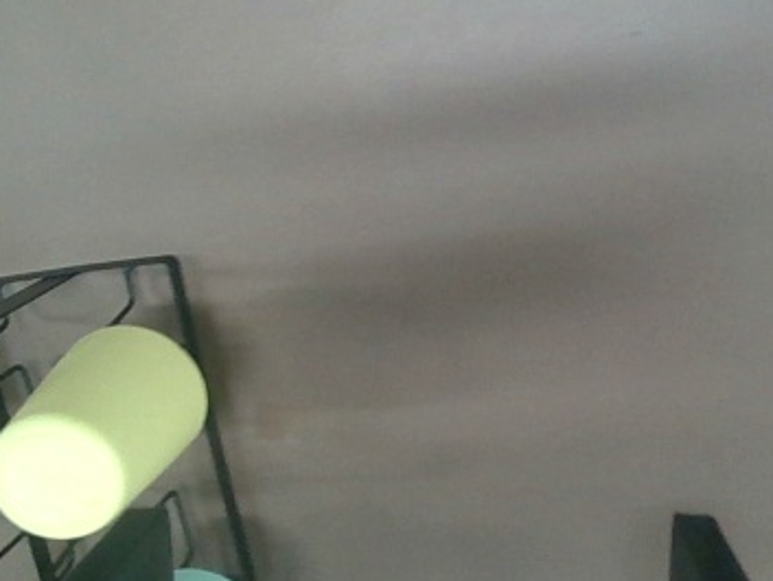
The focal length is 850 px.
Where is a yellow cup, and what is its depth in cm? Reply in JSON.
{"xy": [117, 406], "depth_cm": 36.4}
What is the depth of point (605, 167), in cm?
45.7
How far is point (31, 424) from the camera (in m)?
0.345
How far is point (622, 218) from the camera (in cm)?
46.3
